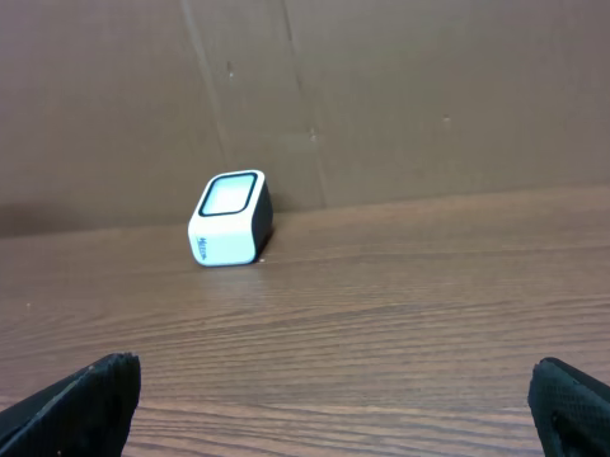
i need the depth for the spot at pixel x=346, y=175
The spot at pixel x=346, y=175 sits 628 millimeters from the camera.
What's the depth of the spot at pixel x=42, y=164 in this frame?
The spot at pixel x=42, y=164 sits 779 millimeters from the camera.
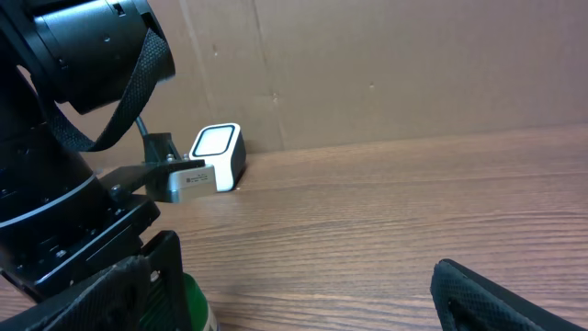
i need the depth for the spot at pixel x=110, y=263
The spot at pixel x=110, y=263 sits 154 millimeters from the camera.
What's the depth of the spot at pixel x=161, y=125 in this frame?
The spot at pixel x=161, y=125 sits 699 millimeters from the camera.
